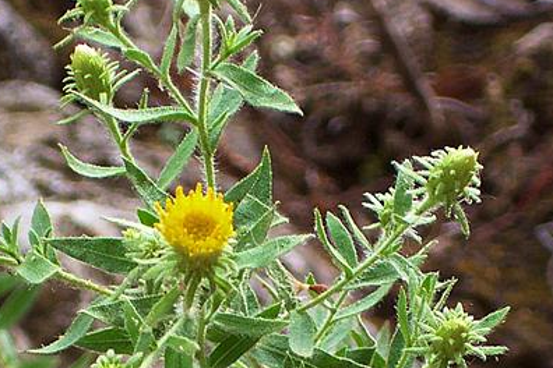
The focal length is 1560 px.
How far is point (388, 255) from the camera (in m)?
0.248
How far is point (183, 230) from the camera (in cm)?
22.7
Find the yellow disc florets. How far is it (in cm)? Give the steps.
Position in the image: (196, 225)
Opposite edges: (178, 188), (214, 262)
Apparent size = sqrt((214 - 178)**2 + (262 - 188)**2) = 82 px
Physical size ~ 1.2 cm
Depth = focal length * physical size / apparent size = 1560 * 1.2 / 82 = 22.8 cm
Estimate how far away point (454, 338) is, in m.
0.233
